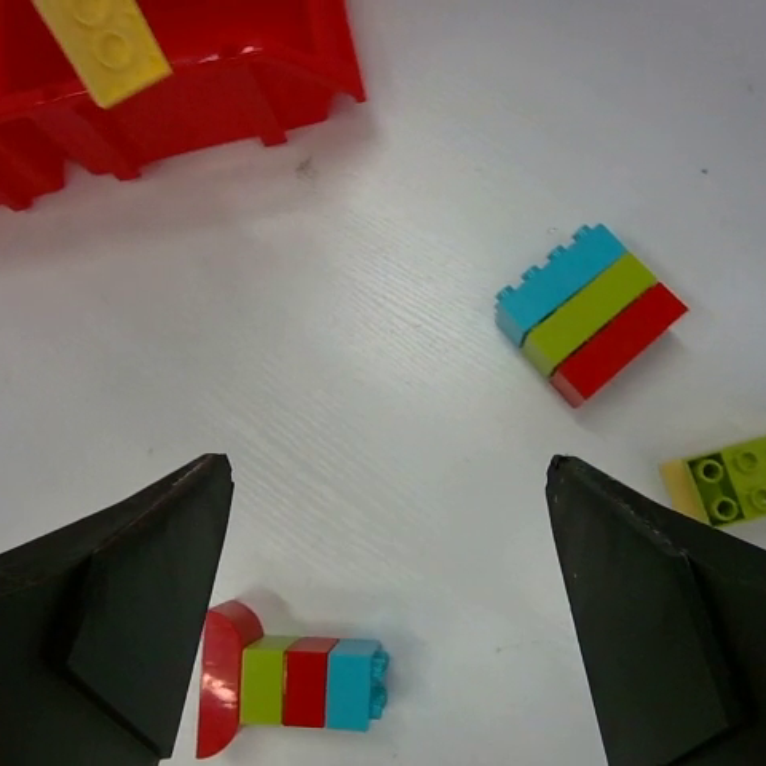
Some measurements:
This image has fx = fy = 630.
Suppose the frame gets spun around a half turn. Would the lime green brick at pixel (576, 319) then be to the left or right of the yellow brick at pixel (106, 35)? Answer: left
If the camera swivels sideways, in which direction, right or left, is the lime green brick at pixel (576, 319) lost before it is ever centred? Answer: left
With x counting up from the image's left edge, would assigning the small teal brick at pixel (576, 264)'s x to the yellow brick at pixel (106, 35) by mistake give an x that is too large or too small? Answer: too large
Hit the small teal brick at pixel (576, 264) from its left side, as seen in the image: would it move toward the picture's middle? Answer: no
